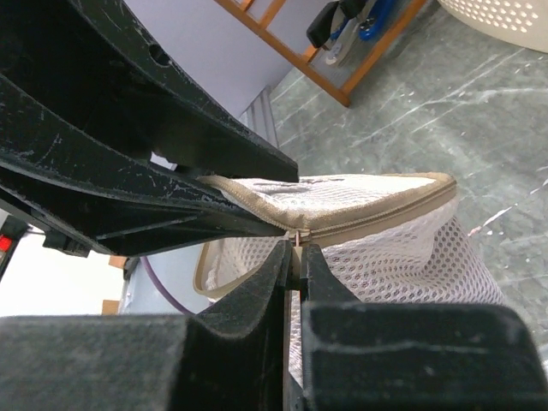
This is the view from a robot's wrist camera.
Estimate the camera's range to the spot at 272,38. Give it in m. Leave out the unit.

0.420

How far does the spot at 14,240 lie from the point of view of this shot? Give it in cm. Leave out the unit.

292.3

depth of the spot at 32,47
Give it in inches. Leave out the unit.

5.1

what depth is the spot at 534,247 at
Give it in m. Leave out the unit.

0.242

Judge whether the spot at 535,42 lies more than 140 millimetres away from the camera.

Yes

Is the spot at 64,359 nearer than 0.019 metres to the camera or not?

No

